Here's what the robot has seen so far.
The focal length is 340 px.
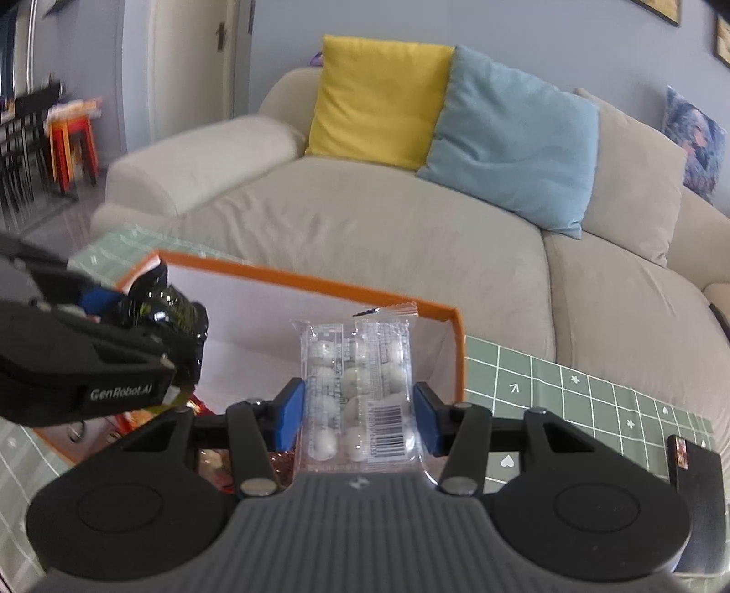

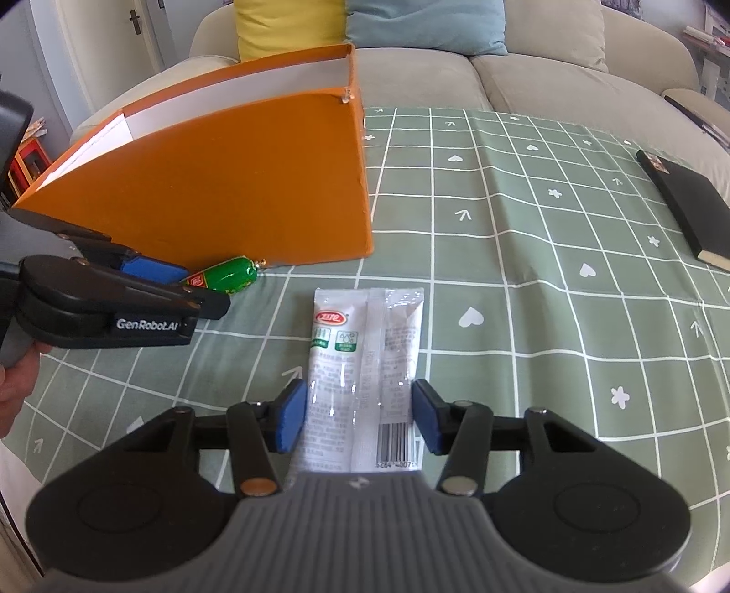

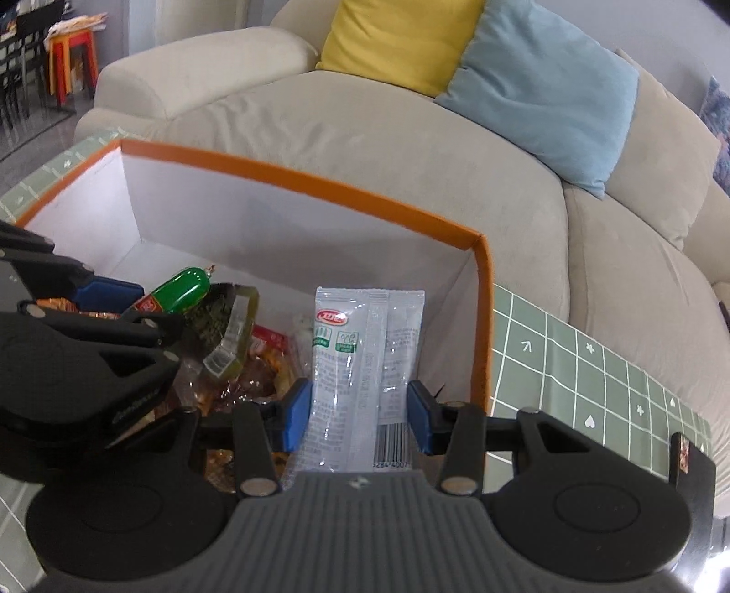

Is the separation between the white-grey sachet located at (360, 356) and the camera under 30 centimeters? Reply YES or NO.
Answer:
YES.
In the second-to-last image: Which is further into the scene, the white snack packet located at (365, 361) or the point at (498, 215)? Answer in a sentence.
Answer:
The point at (498, 215) is the farther one.
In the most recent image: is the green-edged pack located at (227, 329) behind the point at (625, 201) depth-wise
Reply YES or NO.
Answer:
NO.
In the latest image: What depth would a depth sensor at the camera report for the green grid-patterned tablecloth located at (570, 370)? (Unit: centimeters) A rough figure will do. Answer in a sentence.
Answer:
The green grid-patterned tablecloth located at (570, 370) sits about 31 centimeters away.
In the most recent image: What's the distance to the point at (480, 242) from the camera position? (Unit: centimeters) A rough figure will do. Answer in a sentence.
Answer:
It's roughly 21 centimeters from the lens.
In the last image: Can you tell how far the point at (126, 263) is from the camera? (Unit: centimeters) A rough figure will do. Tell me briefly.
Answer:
Around 27 centimeters.
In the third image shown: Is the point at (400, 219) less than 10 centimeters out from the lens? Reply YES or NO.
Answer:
NO.
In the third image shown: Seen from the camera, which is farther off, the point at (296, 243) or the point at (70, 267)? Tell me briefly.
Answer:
The point at (296, 243), I'd say.
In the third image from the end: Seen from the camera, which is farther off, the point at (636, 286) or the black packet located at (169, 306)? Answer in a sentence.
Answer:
The point at (636, 286) lies farther out.
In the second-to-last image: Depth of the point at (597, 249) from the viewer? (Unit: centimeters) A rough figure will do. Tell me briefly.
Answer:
Estimated at 22 centimeters.
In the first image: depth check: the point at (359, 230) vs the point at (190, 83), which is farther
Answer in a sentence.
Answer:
The point at (190, 83), it's more distant.
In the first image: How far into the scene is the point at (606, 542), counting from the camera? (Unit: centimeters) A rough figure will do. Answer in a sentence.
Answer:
It's roughly 3 centimeters from the lens.
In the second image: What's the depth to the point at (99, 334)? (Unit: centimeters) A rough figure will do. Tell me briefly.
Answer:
Depth: 10 centimeters.
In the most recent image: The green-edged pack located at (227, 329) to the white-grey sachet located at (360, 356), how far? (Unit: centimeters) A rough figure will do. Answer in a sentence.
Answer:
They're about 12 centimeters apart.
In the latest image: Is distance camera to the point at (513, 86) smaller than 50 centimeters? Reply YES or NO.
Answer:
NO.
